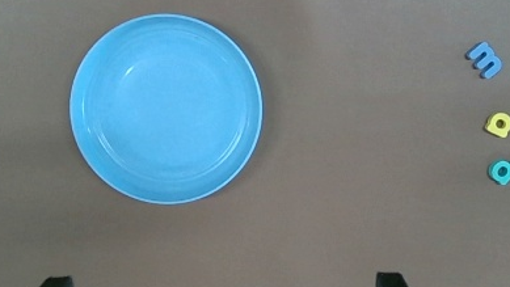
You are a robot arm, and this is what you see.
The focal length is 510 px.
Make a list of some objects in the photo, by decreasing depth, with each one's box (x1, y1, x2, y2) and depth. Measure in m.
- blue plastic letter: [465, 42, 502, 79]; 0.551 m
- blue plate: [69, 14, 262, 204]; 0.543 m

